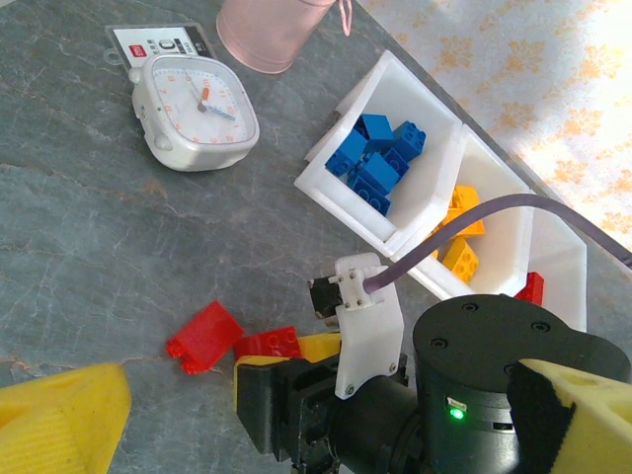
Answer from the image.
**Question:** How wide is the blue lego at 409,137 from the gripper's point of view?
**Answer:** 1.5 in

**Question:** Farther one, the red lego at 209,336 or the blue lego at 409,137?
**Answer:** the blue lego

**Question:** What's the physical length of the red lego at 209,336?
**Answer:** 1.9 in

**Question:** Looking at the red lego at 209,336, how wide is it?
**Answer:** 1.3 in

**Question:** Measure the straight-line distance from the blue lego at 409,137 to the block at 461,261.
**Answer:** 5.9 in

